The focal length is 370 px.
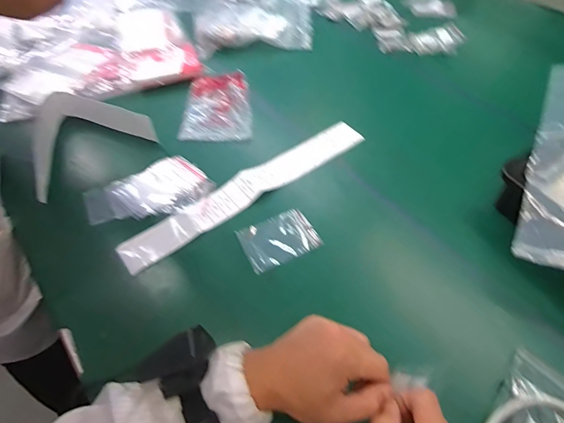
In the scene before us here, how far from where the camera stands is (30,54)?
2.596ft

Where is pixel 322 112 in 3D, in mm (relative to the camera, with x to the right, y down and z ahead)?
(89, -217, 819)

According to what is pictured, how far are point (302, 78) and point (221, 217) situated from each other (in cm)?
42.9

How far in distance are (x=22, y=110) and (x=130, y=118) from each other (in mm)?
254

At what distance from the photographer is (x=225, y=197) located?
1.908 ft

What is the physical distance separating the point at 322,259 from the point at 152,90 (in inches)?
19.34

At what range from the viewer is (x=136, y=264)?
1.661 ft

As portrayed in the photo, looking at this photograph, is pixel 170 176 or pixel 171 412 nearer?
pixel 171 412

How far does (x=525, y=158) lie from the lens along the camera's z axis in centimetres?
52.6

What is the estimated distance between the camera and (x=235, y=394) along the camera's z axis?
0.31 meters

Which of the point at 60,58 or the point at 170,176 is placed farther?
the point at 60,58

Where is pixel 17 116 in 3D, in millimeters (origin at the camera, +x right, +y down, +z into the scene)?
(-504, -181, 709)

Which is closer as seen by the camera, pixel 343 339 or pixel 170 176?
pixel 343 339

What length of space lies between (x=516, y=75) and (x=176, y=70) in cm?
68.8

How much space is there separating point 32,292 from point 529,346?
72.4 centimetres

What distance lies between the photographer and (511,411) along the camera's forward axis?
1.258 feet

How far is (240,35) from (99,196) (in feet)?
1.54

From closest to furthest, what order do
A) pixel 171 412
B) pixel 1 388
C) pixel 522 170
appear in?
pixel 171 412, pixel 522 170, pixel 1 388

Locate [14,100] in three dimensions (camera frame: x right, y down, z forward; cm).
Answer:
(-52.9, -21.9, 73.6)

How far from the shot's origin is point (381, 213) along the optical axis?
2.109ft

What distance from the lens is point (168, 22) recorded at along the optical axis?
813mm

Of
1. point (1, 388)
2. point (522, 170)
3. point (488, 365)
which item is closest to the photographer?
point (488, 365)

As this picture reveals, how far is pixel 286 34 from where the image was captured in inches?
32.70
